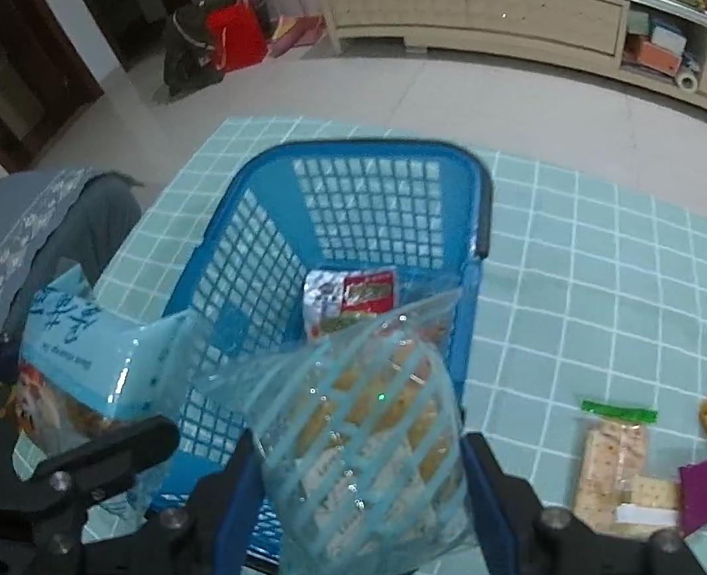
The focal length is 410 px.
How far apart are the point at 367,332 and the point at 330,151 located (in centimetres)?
18.8

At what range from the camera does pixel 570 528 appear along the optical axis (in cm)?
6.4

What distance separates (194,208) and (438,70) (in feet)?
3.772

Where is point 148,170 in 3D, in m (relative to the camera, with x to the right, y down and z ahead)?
(-0.754, -0.449, 1.335)

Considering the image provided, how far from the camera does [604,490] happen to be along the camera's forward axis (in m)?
0.205

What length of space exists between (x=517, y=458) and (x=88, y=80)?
2.975 metres

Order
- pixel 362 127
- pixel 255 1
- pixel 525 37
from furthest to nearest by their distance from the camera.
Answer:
1. pixel 255 1
2. pixel 525 37
3. pixel 362 127

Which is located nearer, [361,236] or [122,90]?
[361,236]

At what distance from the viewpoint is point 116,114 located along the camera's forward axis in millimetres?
1780

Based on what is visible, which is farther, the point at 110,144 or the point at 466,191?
the point at 110,144

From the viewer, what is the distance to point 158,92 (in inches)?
68.46

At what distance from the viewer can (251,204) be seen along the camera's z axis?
283 millimetres

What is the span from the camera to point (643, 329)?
26.9 centimetres

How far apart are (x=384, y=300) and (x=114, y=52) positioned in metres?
2.975

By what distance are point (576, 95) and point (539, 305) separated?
3.841 feet

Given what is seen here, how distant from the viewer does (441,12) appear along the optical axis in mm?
1177

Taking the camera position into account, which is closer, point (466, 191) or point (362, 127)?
point (466, 191)

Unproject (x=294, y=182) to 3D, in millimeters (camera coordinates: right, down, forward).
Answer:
(-43, -79, 295)

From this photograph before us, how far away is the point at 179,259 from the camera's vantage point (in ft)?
1.376

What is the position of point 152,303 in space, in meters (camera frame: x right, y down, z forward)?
(-0.213, 0.013, 0.396)

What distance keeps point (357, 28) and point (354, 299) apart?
56.34 inches

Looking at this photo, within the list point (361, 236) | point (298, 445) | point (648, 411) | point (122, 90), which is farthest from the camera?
point (122, 90)

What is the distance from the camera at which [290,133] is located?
1.623 feet
